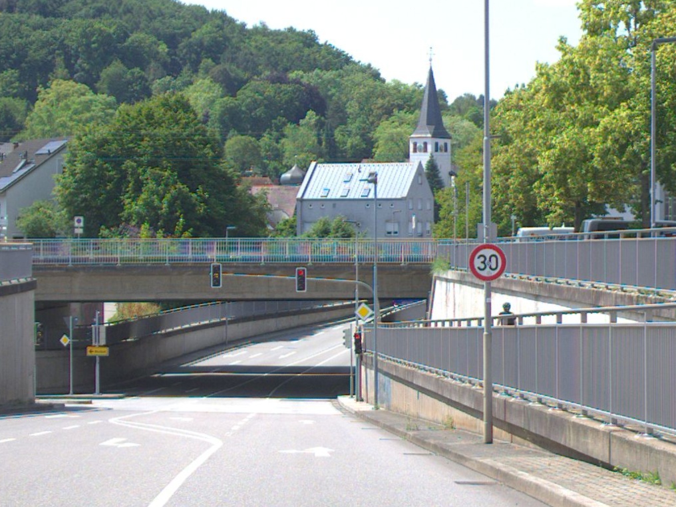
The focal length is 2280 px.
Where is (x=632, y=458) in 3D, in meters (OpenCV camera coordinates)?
(3.02, 2.09, 23.28)

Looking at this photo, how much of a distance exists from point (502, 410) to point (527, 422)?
5159mm

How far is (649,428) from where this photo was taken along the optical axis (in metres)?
24.4

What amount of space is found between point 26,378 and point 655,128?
31.1 metres

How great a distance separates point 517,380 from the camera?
38.2 metres

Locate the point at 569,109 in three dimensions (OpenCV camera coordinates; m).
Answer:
(6.53, -4.04, 64.25)

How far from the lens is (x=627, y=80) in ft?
202

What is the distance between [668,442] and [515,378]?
1668cm

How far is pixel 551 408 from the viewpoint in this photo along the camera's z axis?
31.2 meters

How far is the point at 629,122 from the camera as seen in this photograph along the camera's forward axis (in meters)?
61.2

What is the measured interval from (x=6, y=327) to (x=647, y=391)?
47641 millimetres

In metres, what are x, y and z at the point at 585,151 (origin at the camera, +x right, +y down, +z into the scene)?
(6.74, -2.75, 61.93)

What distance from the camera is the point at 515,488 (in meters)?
23.6

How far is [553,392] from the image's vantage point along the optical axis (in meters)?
32.4

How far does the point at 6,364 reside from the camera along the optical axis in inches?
2735

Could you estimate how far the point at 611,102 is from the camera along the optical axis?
2562 inches
